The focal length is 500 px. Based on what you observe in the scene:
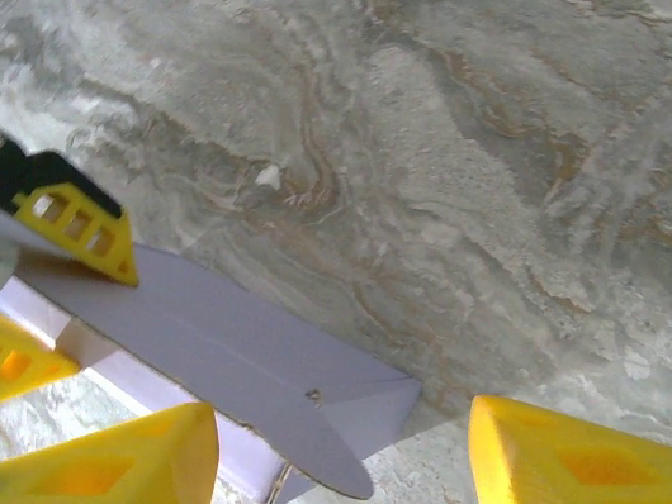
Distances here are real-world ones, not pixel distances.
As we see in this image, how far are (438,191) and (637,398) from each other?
6.14 inches

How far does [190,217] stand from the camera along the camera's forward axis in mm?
380

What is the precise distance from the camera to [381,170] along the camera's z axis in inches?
13.08

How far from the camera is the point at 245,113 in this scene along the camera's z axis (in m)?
0.387

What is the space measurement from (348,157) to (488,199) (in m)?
0.101

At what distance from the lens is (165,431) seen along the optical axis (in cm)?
8.0

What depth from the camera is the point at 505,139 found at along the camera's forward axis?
30.7 cm

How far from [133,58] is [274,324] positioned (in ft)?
1.052

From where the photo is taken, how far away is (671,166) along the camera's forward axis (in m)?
0.269

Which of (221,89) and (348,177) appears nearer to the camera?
(348,177)

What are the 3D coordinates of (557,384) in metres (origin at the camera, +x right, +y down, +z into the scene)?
(0.117, 0.070, 0.263)

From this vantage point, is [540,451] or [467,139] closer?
[540,451]

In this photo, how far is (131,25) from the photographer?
0.465m

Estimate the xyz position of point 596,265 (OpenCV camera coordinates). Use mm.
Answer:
(143, 7, 271)

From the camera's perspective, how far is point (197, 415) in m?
0.085

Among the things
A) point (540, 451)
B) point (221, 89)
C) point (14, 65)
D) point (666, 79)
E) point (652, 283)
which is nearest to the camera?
point (540, 451)

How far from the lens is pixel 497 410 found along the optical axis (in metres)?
0.084

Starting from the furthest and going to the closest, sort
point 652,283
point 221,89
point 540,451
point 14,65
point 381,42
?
point 14,65 > point 221,89 > point 381,42 > point 652,283 > point 540,451

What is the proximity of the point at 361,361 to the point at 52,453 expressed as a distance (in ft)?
0.702

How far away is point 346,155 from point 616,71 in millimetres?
175

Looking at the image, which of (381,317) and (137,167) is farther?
(137,167)

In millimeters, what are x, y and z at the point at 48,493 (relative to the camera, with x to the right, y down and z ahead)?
(-38, 32, 67)

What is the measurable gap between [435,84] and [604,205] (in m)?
0.135
